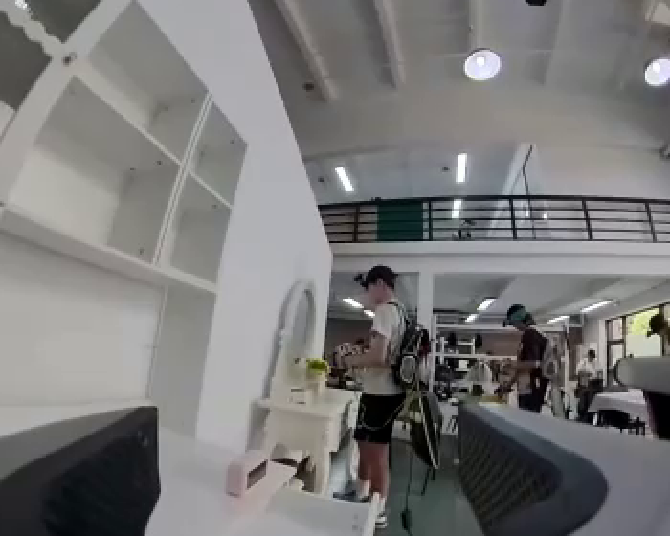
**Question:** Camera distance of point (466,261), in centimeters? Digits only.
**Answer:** 411.1

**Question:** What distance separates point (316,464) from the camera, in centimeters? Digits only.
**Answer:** 134.5

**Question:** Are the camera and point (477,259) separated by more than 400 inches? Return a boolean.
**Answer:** False

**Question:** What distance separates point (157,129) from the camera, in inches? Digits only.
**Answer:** 33.1

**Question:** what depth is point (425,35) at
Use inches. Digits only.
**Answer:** 161.5

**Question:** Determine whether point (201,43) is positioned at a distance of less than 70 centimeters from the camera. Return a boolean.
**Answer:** False

